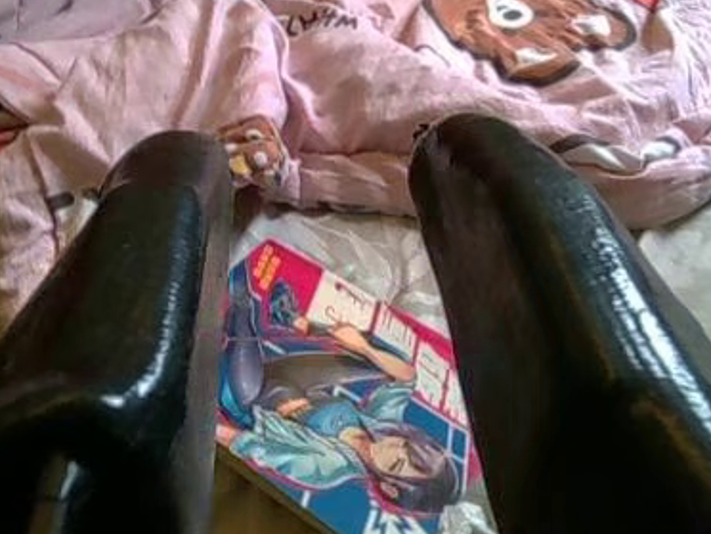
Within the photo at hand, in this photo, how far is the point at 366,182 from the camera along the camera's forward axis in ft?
1.912

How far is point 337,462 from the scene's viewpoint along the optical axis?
1.435 feet

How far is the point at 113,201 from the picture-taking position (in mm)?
74

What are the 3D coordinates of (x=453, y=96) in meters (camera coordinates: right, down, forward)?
(0.073, -0.130, 0.581)

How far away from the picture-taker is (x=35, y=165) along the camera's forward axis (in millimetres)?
534

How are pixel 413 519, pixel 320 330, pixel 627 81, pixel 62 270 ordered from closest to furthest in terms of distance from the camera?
1. pixel 62 270
2. pixel 413 519
3. pixel 320 330
4. pixel 627 81

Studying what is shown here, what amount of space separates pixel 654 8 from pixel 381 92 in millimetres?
359

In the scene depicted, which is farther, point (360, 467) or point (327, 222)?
point (327, 222)

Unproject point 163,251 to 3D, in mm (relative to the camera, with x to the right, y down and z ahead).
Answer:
(-17, -1, 68)

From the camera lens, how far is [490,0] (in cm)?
77.0

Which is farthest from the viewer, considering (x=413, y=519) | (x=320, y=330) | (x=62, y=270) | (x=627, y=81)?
(x=627, y=81)

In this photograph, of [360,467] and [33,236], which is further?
[33,236]

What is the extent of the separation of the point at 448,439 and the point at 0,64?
17.52 inches

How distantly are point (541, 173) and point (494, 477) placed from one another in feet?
0.115

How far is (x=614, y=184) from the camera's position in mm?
557

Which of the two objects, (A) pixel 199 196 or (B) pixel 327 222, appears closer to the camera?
(A) pixel 199 196

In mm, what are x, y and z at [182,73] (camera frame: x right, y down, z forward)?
(-136, -151, 585)

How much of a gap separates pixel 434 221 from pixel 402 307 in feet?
1.418

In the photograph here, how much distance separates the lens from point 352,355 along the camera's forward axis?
1.610ft

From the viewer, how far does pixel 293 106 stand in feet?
1.947

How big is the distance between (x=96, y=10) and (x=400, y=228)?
15.27 inches

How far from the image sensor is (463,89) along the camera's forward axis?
585 millimetres

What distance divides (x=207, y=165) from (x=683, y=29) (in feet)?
2.427
